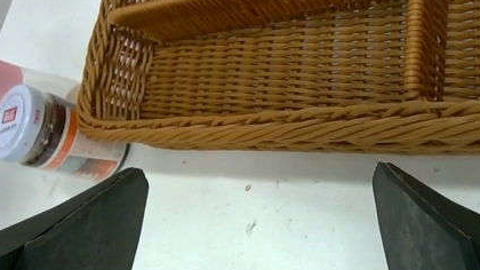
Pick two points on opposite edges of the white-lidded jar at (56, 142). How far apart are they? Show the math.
True span ~ 5.5 cm
Endpoints: (48, 169), (70, 103)
Apparent span = sqrt((70 - 48)**2 + (169 - 103)**2) = 70 px
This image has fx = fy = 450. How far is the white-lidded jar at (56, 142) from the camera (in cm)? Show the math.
Distance from the camera = focal length * true span / apparent span = 450 * 5.5 / 70 = 35.4 cm
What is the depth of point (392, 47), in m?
0.278
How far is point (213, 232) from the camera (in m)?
0.322
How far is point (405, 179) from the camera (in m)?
0.125
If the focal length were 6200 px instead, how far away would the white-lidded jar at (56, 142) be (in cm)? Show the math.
Distance from the camera = focal length * true span / apparent span = 6200 * 5.5 / 70 = 487.1 cm
